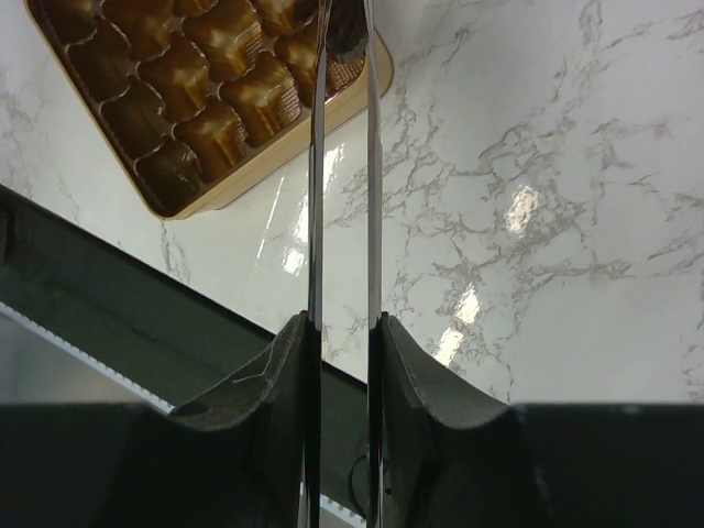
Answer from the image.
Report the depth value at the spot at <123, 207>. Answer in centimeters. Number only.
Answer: 36.6
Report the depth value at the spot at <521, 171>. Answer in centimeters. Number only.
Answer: 26.6
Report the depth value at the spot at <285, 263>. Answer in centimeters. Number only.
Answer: 33.3
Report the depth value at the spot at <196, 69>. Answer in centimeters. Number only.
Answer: 28.5
